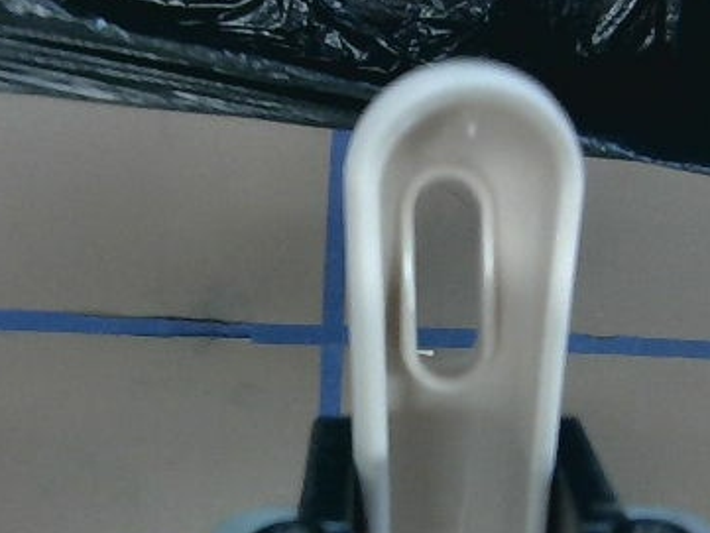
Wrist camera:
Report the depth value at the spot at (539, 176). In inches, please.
5.8 in.
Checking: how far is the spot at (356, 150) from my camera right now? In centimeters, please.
13.9 cm.
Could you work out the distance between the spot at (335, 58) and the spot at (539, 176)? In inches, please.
9.4 in.
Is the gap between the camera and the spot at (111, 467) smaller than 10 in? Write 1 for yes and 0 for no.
0
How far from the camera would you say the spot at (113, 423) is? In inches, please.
16.4 in.
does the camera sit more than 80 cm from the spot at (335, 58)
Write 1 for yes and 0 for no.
0
